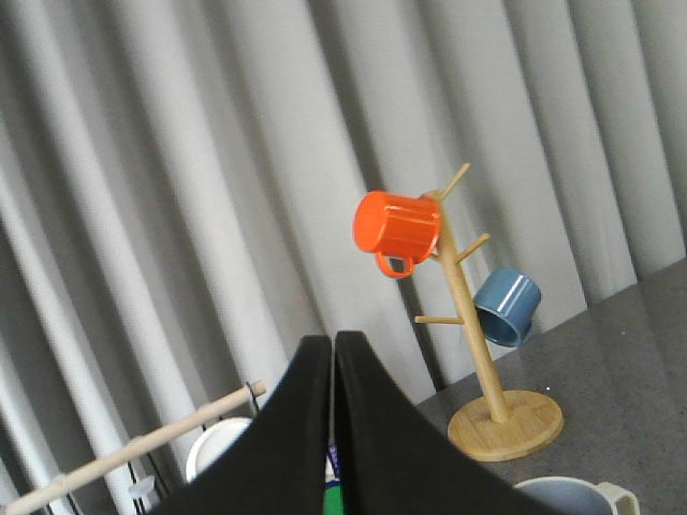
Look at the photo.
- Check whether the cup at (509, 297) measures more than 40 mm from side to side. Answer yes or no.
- yes
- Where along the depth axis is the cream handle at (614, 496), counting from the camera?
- Its depth is about 332 mm.
